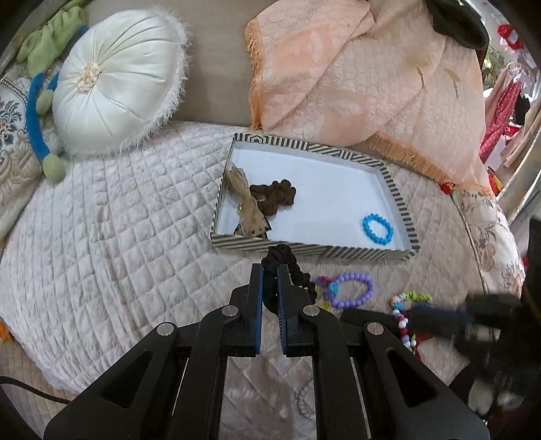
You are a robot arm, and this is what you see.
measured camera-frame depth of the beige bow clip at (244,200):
281 mm
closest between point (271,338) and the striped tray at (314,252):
point (271,338)
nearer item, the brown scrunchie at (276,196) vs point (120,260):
point (120,260)
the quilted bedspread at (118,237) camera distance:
245 mm
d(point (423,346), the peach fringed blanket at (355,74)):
527 mm
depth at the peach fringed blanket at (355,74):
342 mm
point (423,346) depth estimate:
203 mm
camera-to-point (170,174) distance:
334 mm
